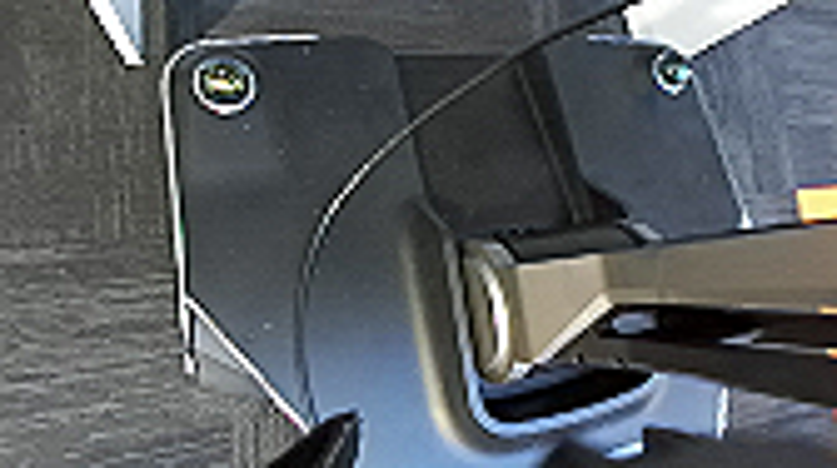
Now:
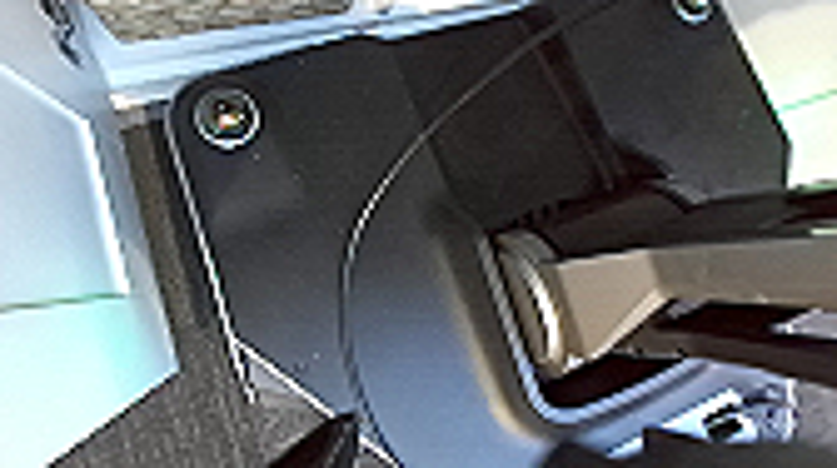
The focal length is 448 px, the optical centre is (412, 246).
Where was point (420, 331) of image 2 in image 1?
[375, 322]
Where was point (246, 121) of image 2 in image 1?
[242, 91]
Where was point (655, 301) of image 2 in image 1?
[601, 306]
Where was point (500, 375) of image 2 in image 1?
[446, 380]
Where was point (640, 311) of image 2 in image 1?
[586, 316]
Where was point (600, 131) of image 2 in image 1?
[574, 171]
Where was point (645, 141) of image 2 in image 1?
[613, 187]
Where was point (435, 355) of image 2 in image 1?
[386, 349]
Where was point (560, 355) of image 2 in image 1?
[507, 361]
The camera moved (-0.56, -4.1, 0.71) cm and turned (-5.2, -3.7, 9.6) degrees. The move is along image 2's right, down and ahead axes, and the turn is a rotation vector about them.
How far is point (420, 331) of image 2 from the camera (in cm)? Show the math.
Same point in image 1: (375, 322)
Lens distortion: small
With the camera's turn undone = (375, 322) rotated by (5.2, 3.7, -9.6) degrees = (414, 283)
Parallax in y = 283 − 331 = -48 px
Pixels from centre = 283 − 246 = 37 px
Depth = (focal length × move down − pixels from centre × move ahead) ÷ parallax = (448 × (-4.1) − 37 × 0.71) ÷ (-48) = (-1836.8 − 26.27) ÷ (-48) = -1863.07 ÷ (-48) = 38.8 cm
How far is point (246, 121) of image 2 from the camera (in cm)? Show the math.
Same point in image 1: (242, 91)
Lens distortion: small
With the camera's turn undone = (242, 91) rotated by (5.2, 3.7, -9.6) degrees = (242, 77)
Parallax in y = 77 − 121 = -44 px
Pixels from centre = 77 − 246 = -169 px
Depth = (focal length × move down − pixels from centre × move ahead) ÷ parallax = (448 × (-4.1) − (-169) × 0.71) ÷ (-44) = (-1836.8 − (-119.99)) ÷ (-44) = -1716.81 ÷ (-44) = 39.0 cm
